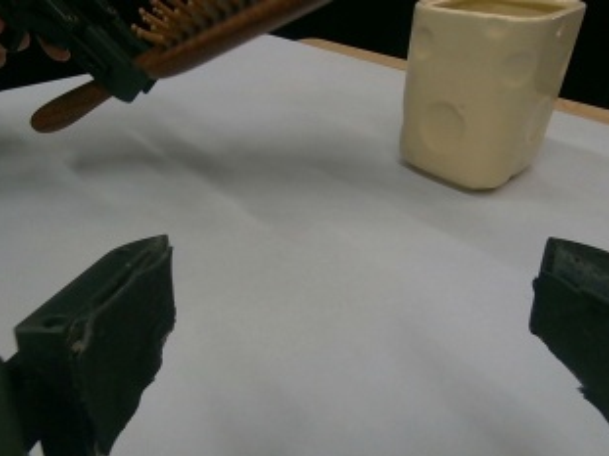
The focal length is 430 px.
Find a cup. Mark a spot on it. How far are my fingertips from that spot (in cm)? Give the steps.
Where the fingertips would meet: pixel (342, 259), depth ≈ 11.2 cm
Cup: pixel (486, 89), depth ≈ 24.4 cm
Ahead = object depth − fingertip depth = 24.4 − 11.2 = 13.2 cm
Right of the fingertips ≈ 9.4 cm
Down from the fingertips ≈ -9.0 cm
Total distance = √(ahead² + right² + down²) = √(13.2² + 9.4² + (-9.0)²) = 18.5 cm
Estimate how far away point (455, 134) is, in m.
0.271
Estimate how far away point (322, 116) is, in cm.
40.2
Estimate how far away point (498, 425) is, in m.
0.161
